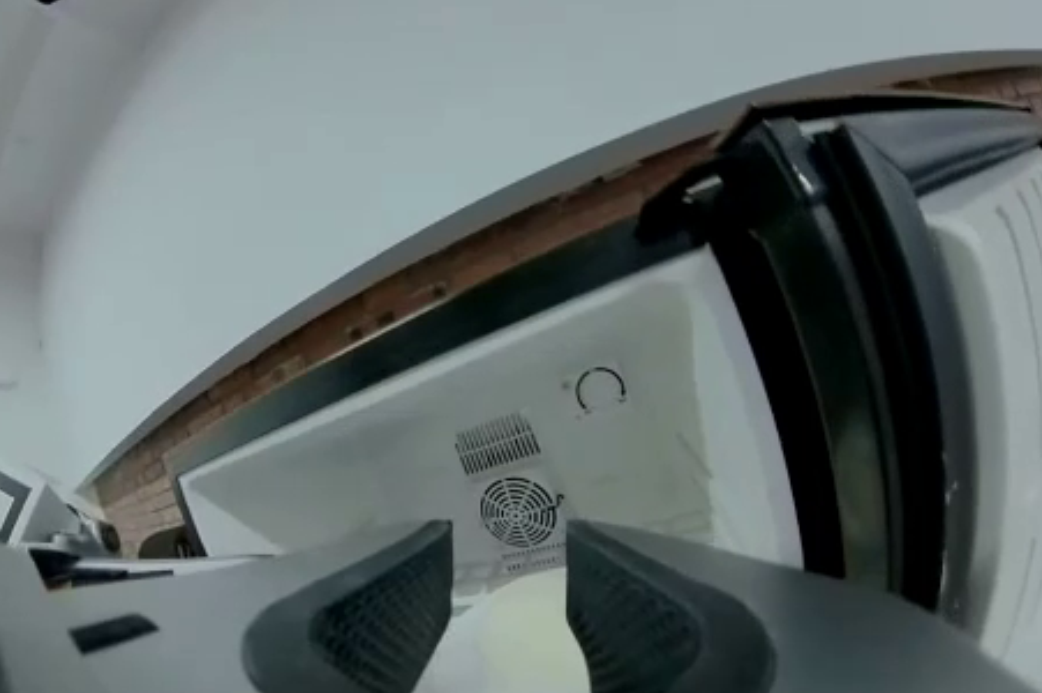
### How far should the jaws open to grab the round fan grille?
About 7.7 cm.

